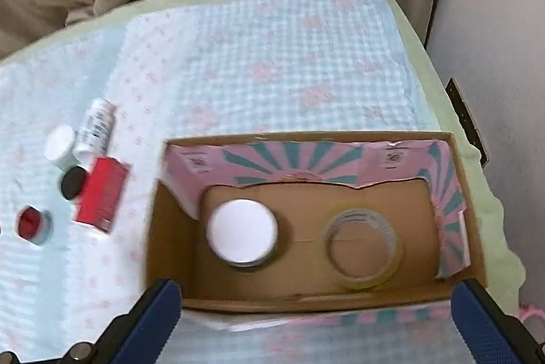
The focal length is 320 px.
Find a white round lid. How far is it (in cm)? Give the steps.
Pixel: (241, 232)
Opposite edges: (206, 232), (277, 232)
Size in the image = 277 - 206 = 71 px
Real size ≈ 7.4 cm
Depth = focal length · real size / size in the image = 320 · 7.4 / 71 = 33.4 cm
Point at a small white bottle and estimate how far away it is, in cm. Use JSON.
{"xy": [93, 138], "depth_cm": 40.7}
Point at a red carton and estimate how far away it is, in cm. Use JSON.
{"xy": [104, 185], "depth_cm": 37.3}
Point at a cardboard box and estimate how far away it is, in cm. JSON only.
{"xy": [296, 282], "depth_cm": 35.0}
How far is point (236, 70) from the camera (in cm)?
49.3
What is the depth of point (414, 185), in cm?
39.1
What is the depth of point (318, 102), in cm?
45.4
